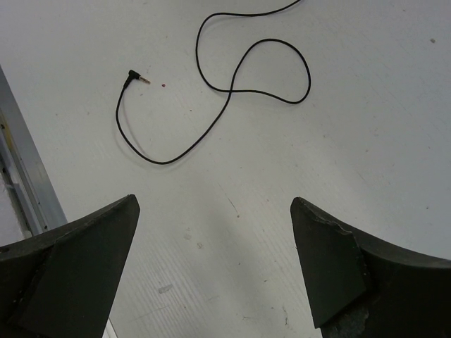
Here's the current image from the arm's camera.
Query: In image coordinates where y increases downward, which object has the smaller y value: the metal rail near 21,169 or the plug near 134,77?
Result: the plug
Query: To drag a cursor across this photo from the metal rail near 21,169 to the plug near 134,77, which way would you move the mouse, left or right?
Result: right
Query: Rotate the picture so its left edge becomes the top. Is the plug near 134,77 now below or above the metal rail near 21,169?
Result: below
